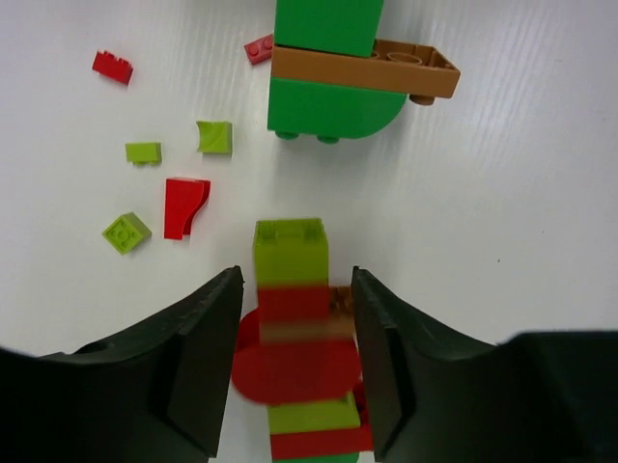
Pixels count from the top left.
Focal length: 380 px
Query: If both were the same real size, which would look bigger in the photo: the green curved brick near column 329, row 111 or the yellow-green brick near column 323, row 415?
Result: the green curved brick
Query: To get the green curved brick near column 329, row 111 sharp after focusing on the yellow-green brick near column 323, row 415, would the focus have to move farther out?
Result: no
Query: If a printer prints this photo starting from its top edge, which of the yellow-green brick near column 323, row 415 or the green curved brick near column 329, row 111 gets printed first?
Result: the green curved brick
